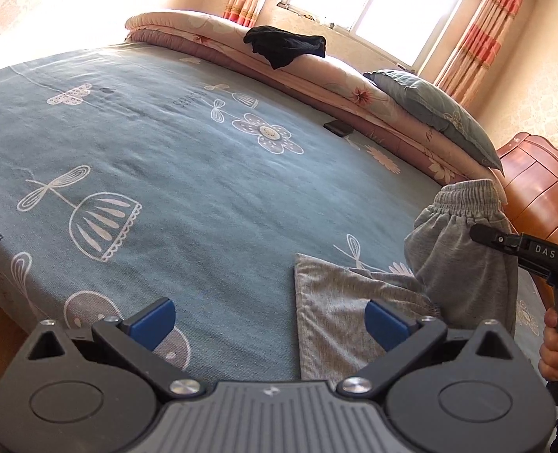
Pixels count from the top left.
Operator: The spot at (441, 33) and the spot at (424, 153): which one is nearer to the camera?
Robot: the spot at (424, 153)
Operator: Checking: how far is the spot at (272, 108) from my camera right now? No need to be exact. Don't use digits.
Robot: eighty-one centimetres
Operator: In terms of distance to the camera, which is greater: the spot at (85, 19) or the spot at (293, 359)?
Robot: the spot at (85, 19)
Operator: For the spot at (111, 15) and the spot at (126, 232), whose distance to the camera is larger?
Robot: the spot at (111, 15)
